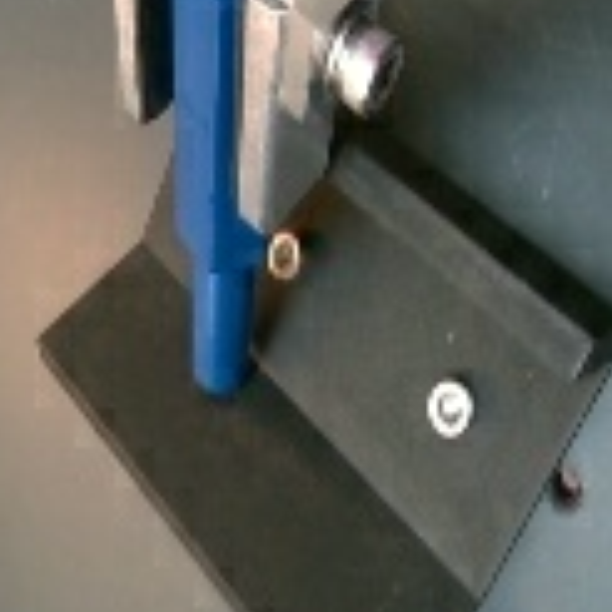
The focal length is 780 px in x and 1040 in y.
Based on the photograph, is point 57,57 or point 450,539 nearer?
point 450,539

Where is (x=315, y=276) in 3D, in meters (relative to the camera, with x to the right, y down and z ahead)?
(0.002, -0.006, 0.205)

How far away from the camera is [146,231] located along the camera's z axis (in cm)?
23.2

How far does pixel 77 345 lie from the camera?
0.697 feet

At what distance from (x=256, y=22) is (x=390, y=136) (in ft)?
0.255

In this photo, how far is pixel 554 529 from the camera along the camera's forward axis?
186 mm

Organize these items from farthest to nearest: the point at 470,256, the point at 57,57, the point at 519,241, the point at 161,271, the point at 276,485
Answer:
the point at 57,57 > the point at 161,271 > the point at 276,485 > the point at 519,241 > the point at 470,256

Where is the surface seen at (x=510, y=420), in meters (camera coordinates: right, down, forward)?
(0.045, 0.019, 0.183)

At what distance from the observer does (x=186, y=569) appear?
9.32 inches

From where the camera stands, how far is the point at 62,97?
25.7 cm

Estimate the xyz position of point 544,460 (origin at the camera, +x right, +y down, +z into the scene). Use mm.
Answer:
(51, 25, 180)

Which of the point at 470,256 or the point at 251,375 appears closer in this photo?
the point at 470,256

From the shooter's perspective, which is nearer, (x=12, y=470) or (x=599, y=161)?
(x=599, y=161)

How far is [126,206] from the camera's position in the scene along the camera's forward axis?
0.244m

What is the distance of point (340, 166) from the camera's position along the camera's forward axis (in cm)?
15.5

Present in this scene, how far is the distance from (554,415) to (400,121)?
0.211ft

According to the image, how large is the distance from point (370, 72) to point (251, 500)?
0.103m

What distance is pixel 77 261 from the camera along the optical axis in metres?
0.255

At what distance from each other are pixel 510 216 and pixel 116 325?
0.106m

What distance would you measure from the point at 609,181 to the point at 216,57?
0.309 ft

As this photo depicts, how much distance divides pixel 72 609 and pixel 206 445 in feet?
0.317

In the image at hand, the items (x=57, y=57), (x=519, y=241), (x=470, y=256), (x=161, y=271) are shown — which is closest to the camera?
(x=470, y=256)

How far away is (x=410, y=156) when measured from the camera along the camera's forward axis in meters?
0.184
